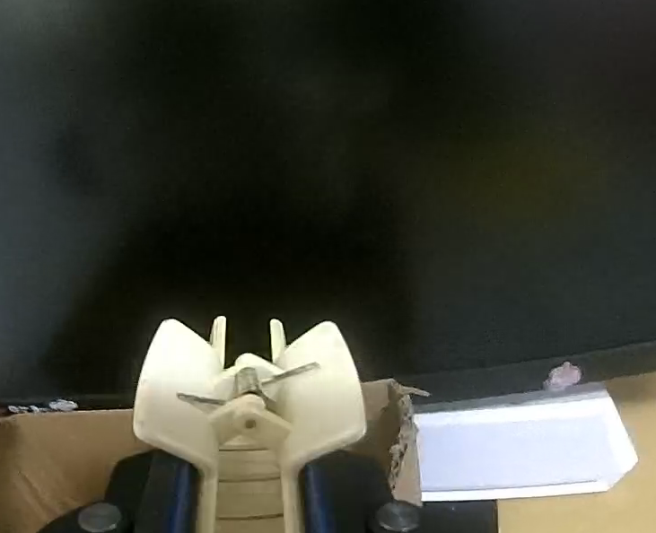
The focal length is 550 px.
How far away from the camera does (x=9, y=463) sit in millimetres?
272

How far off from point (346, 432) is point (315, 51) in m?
0.117

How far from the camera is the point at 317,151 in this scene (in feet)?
0.603

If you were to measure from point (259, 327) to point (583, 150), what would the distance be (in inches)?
5.76

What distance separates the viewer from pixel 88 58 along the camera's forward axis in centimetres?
17.2

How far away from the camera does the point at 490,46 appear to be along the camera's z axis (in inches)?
6.10

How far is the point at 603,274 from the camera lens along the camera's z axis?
19.4cm

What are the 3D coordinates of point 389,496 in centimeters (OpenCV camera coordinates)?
(1.2, 3.9, 8.9)

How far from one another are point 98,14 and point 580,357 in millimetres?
227

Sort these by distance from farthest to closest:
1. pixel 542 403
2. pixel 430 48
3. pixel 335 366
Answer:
1. pixel 542 403
2. pixel 430 48
3. pixel 335 366

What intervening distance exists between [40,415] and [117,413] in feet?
0.177

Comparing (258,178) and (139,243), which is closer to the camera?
(258,178)

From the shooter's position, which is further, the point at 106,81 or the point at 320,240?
the point at 320,240

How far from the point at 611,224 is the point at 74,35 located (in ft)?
0.662

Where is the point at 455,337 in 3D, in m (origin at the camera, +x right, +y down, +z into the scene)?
(0.052, 0.029, 0.221)

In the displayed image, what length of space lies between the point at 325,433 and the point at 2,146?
0.185 meters

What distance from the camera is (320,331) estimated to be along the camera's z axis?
128mm

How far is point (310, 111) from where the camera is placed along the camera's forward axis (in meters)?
0.176

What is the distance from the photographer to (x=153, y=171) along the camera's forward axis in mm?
196

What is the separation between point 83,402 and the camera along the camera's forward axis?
28.7cm

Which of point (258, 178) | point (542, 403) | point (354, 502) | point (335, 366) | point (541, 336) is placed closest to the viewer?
point (354, 502)

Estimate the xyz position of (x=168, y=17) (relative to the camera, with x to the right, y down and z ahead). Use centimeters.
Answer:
(-5.0, -8.1, 16.2)
